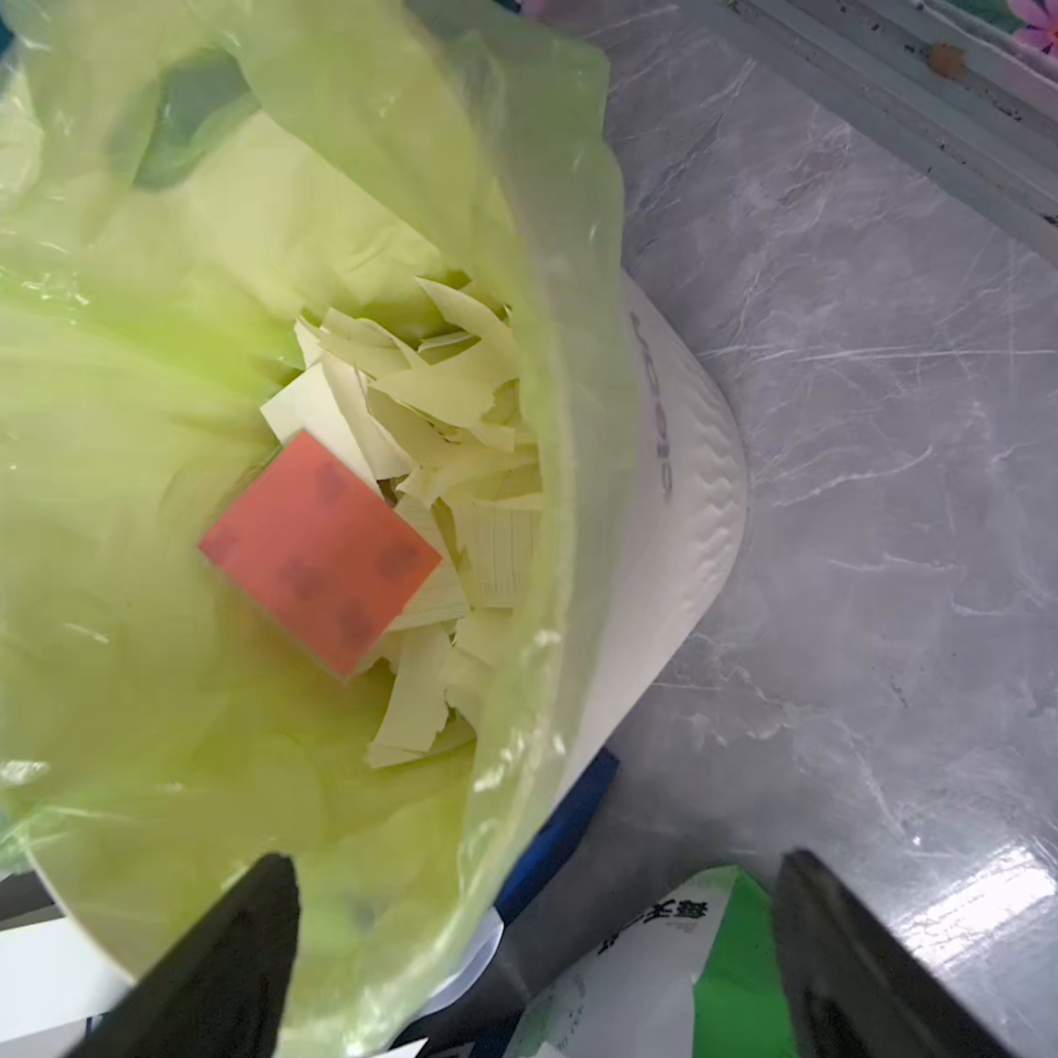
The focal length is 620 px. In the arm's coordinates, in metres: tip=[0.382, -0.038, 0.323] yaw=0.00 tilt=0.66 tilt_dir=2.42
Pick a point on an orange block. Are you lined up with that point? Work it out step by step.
Orange block: at (314, 552)
Spot straight below the gripper: (791, 606)
Error right in the picture ≈ -0.194 m
Error up in the picture ≈ 0.033 m
Picture right, in the arm's axes = (cos(yaw), sin(yaw)) = (cos(0.00), sin(0.00)) = (1.000, 0.000)
Picture up, in the arm's axes = (-sin(yaw), cos(yaw)) = (0.000, 1.000)
Move = error right × picture right + error up × picture up = -0.194 × (1.000, 0.000) + 0.033 × (0.000, 1.000) = (-0.194, 0.033) m
Target = tip + move = (0.382, -0.038) + (-0.194, 0.033) = (0.188, -0.005) m
Length of the move = √((-0.194)² + 0.033²) = 0.197 m
Lined up (within 0.02 m)? 0.197 ≥ 0.02, so no
